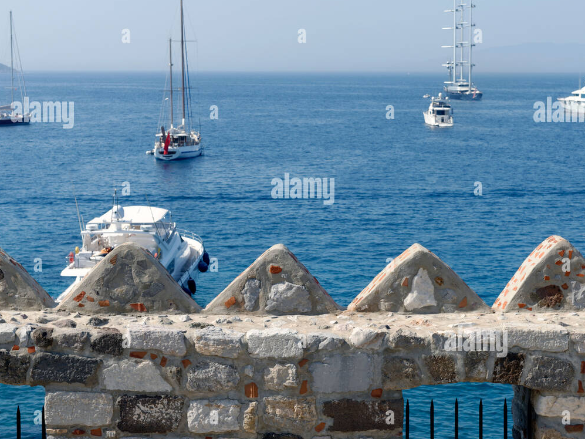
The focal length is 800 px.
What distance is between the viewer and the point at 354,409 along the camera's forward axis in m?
4.38

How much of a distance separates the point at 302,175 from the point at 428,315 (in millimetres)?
67411

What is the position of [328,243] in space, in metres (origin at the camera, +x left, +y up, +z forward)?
(-2.15, -1.41, 47.17)

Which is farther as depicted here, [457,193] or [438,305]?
[457,193]

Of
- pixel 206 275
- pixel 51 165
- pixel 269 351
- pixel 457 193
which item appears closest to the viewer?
pixel 269 351

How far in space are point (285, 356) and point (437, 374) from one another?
838mm

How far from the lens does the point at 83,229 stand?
49926 millimetres

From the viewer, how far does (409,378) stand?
434 cm

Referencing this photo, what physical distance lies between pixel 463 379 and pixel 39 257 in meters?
41.8

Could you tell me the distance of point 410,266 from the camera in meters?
4.68

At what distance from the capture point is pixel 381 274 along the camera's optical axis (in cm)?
483

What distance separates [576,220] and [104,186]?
37547 millimetres

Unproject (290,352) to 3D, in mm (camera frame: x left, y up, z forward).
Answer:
(9, -716, 4296)

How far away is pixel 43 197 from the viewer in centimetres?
6131

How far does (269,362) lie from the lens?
4345 mm

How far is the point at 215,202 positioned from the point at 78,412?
183 feet

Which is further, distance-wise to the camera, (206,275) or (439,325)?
(206,275)

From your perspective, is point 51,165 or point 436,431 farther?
point 51,165

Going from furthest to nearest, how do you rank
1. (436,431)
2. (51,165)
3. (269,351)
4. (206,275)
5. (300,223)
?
(51,165)
(300,223)
(206,275)
(436,431)
(269,351)

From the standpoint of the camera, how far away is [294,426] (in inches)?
173

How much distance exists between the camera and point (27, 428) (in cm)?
2190

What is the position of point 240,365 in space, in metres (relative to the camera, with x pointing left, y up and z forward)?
(0.29, -0.80, 4.36)

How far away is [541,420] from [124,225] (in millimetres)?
34699
